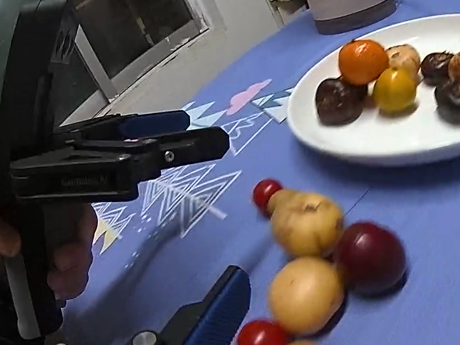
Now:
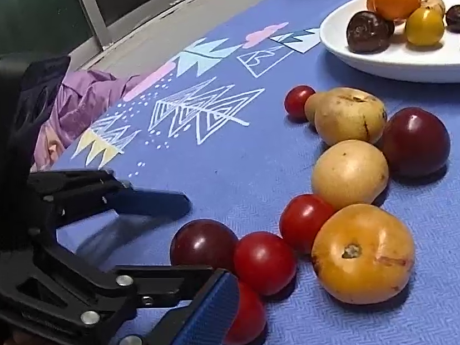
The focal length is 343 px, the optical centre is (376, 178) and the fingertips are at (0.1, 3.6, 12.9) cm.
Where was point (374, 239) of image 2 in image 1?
out of view
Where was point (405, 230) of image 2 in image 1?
out of view
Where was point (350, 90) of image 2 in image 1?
[304, 195]
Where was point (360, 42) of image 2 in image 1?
[329, 113]
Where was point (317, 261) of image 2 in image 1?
out of view
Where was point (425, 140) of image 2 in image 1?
[377, 259]
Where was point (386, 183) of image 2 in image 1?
[341, 301]
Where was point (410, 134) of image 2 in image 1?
[360, 256]
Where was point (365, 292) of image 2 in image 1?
out of view
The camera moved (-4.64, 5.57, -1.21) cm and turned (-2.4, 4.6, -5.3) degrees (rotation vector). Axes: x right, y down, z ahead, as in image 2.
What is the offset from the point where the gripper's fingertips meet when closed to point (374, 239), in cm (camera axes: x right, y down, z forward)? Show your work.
Match in image 1: out of view, so can't triangulate
Depth by eye: about 13.6 cm
Right of the camera = (x - centre x) * depth / focal length = (374 - 376) * 13.6 / 343 = -0.1 cm
Down from the camera = (y - centre y) * depth / focal length = (239 - 178) * 13.6 / 343 = 2.4 cm
From the fingertips = (right, down, depth) - fingertips = (-0.1, 2.4, 13.6) - (0.1, 3.6, 12.9) = (-0.2, -1.2, 0.7) cm
Would the fingertips close on that exact spot? maybe
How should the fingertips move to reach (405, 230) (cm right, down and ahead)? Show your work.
Match in image 1: out of view, so can't triangulate
Depth by eye: about 14.4 cm
Right of the camera = (x - centre x) * depth / focal length = (405 - 376) * 14.4 / 343 = 1.2 cm
Down from the camera = (y - centre y) * depth / focal length = (230 - 178) * 14.4 / 343 = 2.2 cm
From the fingertips = (right, down, depth) - fingertips = (1.2, 2.2, 14.4) - (0.1, 3.6, 12.9) = (1.1, -1.4, 1.5) cm
Would the fingertips close on that exact spot? no
